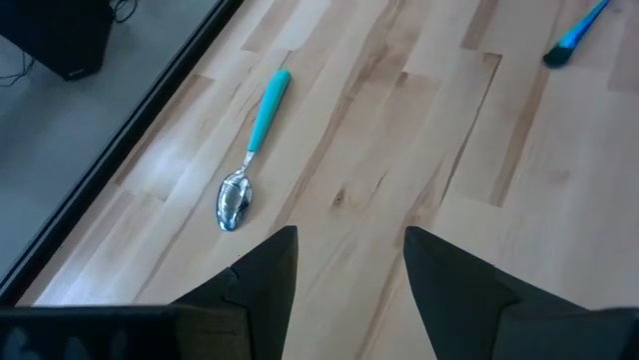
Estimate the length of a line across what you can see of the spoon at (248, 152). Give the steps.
Physical size ~ 18.1 cm
Edges: (223, 230), (274, 75)
Apparent size = sqrt((274 - 223)**2 + (230 - 75)**2) = 163 px
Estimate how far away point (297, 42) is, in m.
0.401
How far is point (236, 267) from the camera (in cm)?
7.5
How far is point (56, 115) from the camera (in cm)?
197.9
